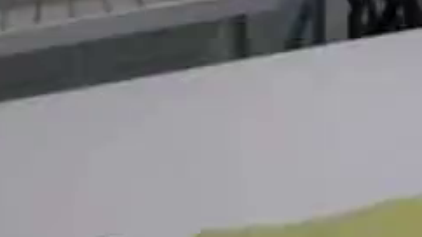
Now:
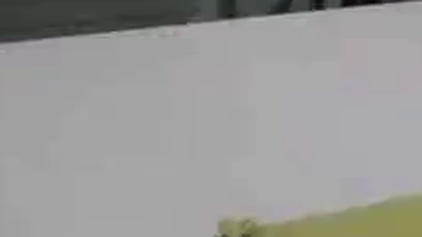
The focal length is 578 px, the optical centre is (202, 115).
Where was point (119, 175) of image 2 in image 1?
[133, 196]
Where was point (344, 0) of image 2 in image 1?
[350, 31]
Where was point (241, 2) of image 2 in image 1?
[251, 40]
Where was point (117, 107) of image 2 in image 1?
[131, 142]
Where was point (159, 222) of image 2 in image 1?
[164, 229]
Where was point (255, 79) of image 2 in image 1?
[247, 111]
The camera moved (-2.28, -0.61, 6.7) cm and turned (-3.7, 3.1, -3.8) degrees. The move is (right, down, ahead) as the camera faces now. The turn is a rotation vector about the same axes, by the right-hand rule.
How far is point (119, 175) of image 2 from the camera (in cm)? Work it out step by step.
Match in image 1: (133, 196)
Lens distortion: small
Corrected for the turn = (133, 196) rotated by (3.7, -3.1, 3.8) degrees = (98, 153)
Parallax in y = 153 − 175 = -22 px
Pixels from centre = 153 − 115 = 38 px
Depth = (focal length × move down − pixels from centre × move ahead) / parallax = (578 × (-0.61) − 38 × 6.7) / (-22) = (-352.58 − 254.6) / (-22) = -607.18 / (-22) = 27.6 cm
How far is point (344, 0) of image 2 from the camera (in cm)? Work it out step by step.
Match in image 1: (350, 31)
Lens distortion: small
Corrected for the turn = (350, 31) rotated by (3.7, -3.1, 3.8) degrees = (325, 3)
Parallax in x = 325 − 344 = -19 px
Pixels from centre = 325 − 202 = 123 px
Depth = (focal length × move right − pixels from centre × move ahead) / parallax = (578 × (-2.28) − 123 × 6.7) / (-19) = (-1317.84 − 824.1) / (-19) = -2141.94 / (-19) = 112.7 cm
